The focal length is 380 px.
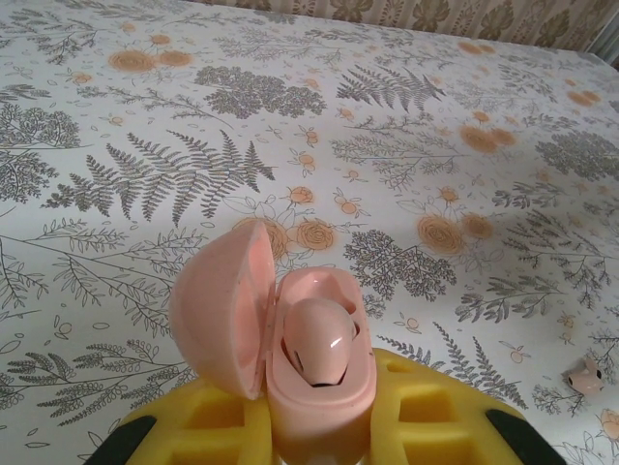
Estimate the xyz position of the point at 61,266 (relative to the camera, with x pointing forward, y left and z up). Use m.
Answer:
(0.215, 0.145, -0.019)

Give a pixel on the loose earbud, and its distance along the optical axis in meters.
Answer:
(584,375), 0.247 meters

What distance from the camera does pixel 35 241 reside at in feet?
0.727

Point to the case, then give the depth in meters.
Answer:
(318, 387), 0.063 meters

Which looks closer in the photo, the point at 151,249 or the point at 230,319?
the point at 230,319

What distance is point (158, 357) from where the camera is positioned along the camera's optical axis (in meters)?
0.197

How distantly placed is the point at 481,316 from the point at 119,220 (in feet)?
0.832

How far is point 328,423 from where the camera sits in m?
0.062

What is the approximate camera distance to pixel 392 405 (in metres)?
0.064

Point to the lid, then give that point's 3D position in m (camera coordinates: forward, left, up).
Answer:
(221,311), at (0.063, 0.015, -0.013)

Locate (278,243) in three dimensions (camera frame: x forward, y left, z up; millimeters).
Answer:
(263, 24, -7)

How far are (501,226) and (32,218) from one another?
13.99 inches

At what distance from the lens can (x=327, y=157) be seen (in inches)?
13.19

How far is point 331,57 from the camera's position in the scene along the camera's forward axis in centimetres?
46.1

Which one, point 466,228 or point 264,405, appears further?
point 466,228

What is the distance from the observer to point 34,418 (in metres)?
0.168

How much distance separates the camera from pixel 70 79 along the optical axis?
32.2cm

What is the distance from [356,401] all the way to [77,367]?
0.179 meters

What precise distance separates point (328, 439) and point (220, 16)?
0.514 metres
